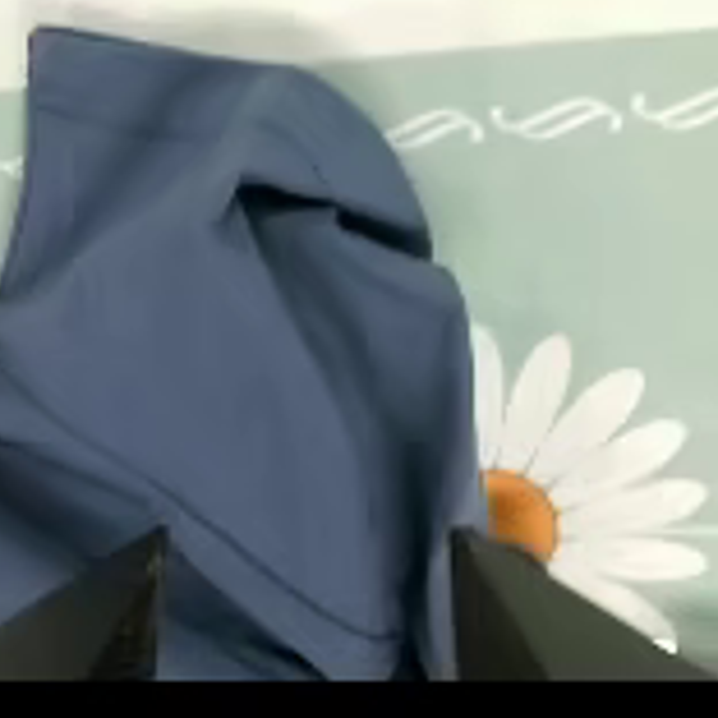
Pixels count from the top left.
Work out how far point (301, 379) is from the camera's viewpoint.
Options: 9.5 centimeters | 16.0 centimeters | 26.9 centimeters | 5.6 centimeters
26.9 centimeters
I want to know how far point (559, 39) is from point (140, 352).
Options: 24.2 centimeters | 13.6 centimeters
13.6 centimeters
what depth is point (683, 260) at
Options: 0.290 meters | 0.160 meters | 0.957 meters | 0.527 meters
0.290 meters
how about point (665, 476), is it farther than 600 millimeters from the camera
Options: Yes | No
No
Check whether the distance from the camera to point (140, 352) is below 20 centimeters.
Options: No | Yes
No
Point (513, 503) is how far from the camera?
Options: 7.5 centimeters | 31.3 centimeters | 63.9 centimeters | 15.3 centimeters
31.3 centimeters
